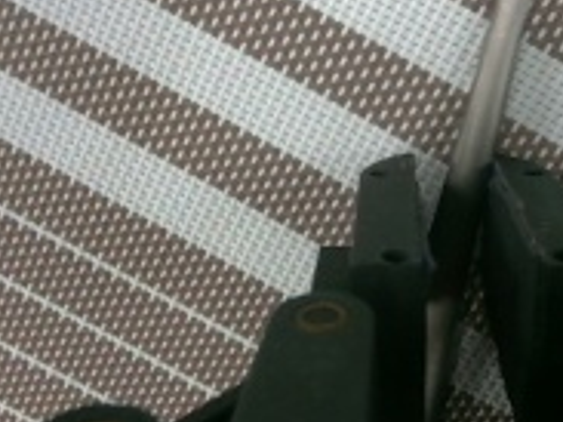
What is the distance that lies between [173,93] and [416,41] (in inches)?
1.67

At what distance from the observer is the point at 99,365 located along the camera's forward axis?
0.451 ft

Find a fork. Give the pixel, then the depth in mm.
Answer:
(512, 26), 85 mm

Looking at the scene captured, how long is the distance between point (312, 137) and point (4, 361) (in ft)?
0.254

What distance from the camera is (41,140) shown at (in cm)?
12.7

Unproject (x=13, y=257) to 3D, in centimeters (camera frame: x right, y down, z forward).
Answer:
(-4.9, 0.8, 13.6)

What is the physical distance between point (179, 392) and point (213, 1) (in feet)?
0.238

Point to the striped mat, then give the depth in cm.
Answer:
(56, 103), 12.4 cm

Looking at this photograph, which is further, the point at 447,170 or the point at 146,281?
the point at 146,281

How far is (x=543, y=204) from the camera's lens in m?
0.077

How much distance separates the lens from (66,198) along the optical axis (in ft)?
0.424

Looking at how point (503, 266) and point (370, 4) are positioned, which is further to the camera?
point (370, 4)

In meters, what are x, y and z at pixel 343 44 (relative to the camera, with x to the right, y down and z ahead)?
(0.010, -0.027, 0.107)

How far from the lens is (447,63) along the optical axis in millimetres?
103

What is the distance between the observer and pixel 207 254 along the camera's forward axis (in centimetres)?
12.5

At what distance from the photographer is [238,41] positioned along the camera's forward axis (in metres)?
0.112

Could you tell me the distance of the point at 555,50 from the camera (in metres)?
0.097

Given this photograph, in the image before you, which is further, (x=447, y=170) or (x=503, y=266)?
(x=447, y=170)
